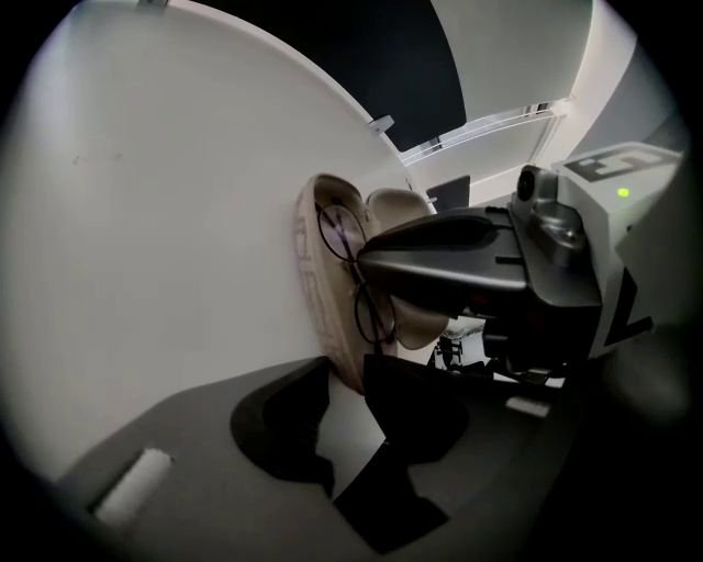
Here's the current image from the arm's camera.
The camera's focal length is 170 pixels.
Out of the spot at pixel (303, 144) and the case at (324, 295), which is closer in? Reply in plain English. In the comparison between the spot at pixel (303, 144) and the case at (324, 295), the closer to the camera is the case at (324, 295).
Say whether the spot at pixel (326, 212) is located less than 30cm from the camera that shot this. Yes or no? yes
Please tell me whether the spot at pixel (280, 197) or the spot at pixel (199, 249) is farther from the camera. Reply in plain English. Of the spot at pixel (280, 197) and the spot at pixel (199, 249), the more remote from the camera is the spot at pixel (280, 197).
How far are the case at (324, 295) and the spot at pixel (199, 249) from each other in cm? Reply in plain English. In the real scene, the case at (324, 295) and the spot at pixel (199, 249) are separated by 7.0cm, point to point.
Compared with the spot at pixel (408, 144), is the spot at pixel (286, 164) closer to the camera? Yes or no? yes
